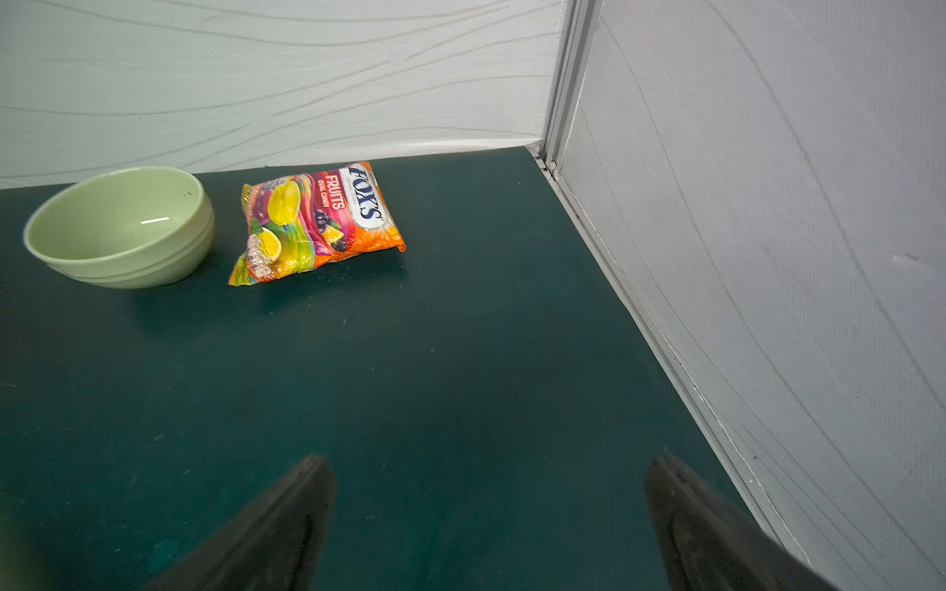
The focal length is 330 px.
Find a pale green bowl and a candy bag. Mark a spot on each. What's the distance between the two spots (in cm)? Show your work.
Pale green bowl: at (123, 230), depth ≈ 31.4 cm
Candy bag: at (317, 218), depth ≈ 32.9 cm
Offset across the image ≈ 17.7 cm
Depth offset = 32.9 - 31.4 = 1.5 cm
Total distance = √(offset across the image² + depth offset²) = √(17.7² + 1.5²) = 17.8 cm
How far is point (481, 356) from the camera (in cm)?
30.6
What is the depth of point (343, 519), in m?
0.223
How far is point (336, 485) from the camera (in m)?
0.234
